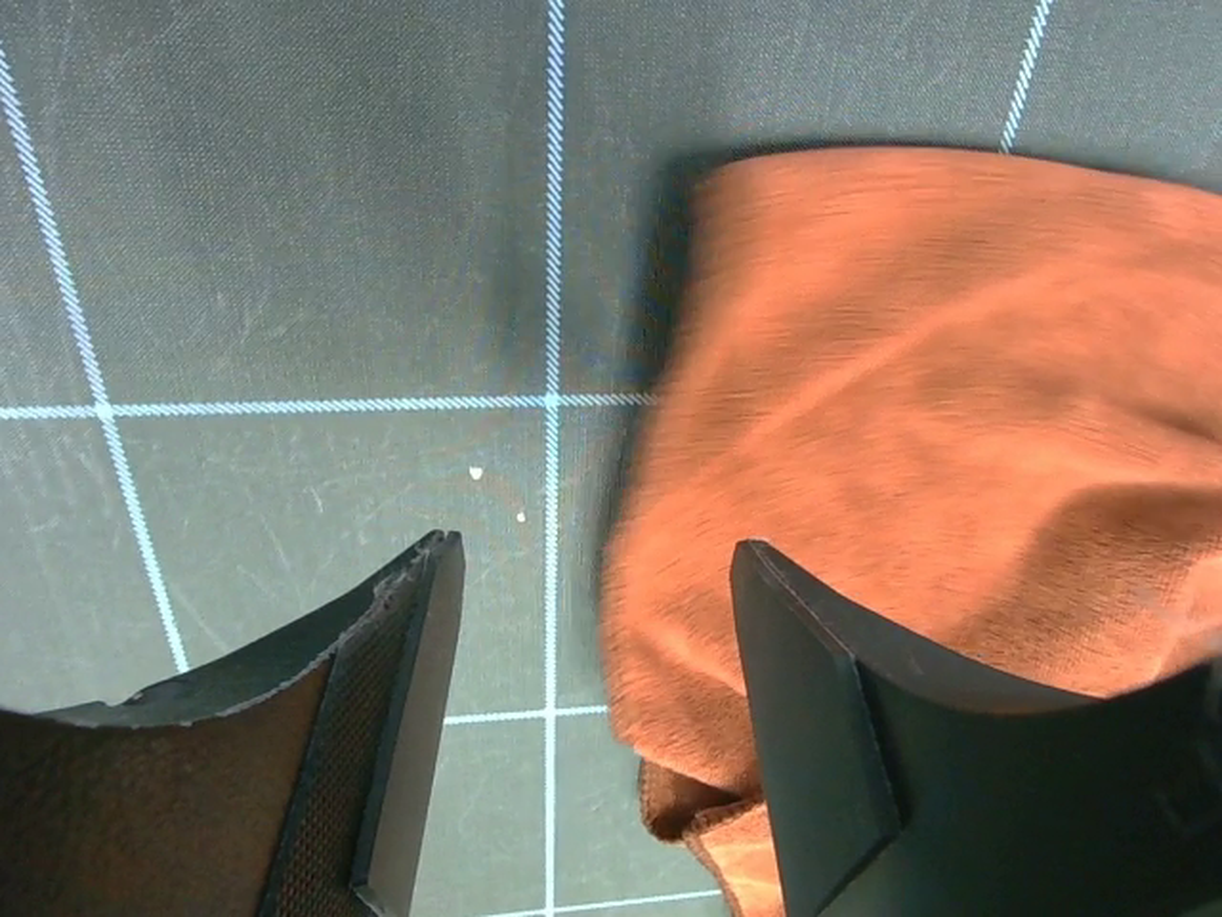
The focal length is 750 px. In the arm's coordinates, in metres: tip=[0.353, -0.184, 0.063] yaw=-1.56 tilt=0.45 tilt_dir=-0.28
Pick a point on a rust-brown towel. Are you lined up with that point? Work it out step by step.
Rust-brown towel: at (944, 381)
Going straight down, the gripper lands at: (570, 449)
Offset right in the picture ~ 0.093 m
Offset up in the picture ~ 0.019 m
Picture right, in the arm's axes = (cos(yaw), sin(yaw)) = (cos(-1.56), sin(-1.56)) = (0.011, -1.000)
Picture up, in the arm's axes = (-sin(yaw), cos(yaw)) = (1.000, 0.011)
Move = offset right * picture right + offset up * picture up = 0.093 * (0.011, -1.000) + 0.019 * (1.000, 0.011) = (0.020, -0.093) m
Goal = tip + move = (0.353, -0.184) + (0.020, -0.093) = (0.373, -0.277) m
Distance to move = sqrt(0.020**2 + (-0.093)**2) = 0.095 m
Lined up (within 0.02 m)? 0.095 >= 0.02, so no
